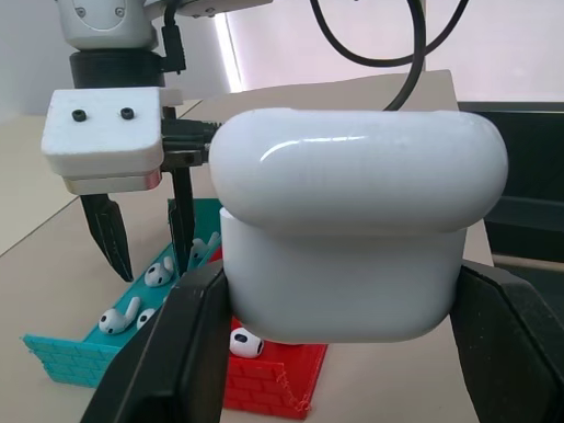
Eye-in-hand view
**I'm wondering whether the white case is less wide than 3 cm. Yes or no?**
no

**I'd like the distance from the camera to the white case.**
That's 7.4 cm.

